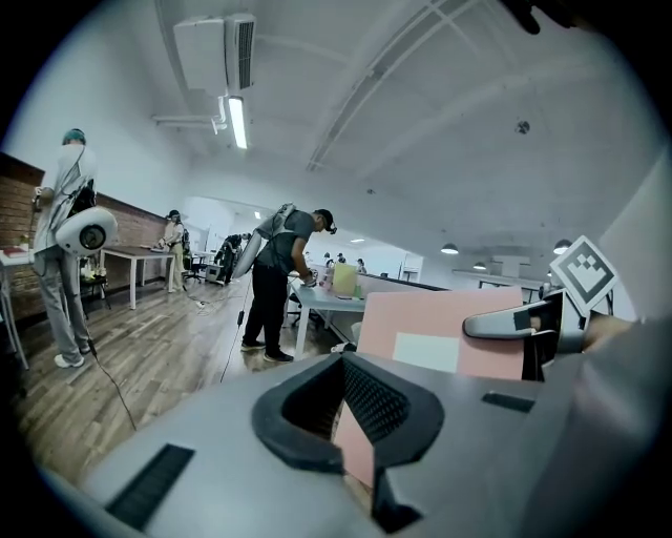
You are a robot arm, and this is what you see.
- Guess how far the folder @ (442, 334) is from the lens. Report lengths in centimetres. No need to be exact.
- Approx. 19 centimetres.
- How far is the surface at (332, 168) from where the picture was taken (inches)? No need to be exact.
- Approx. 144 inches.
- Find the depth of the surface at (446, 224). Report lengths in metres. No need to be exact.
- Approx. 4.85 metres.
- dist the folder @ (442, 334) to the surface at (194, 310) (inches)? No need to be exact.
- Approx. 116 inches.
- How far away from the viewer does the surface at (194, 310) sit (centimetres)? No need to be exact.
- Approx. 191 centimetres.
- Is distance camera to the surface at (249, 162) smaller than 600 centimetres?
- Yes.
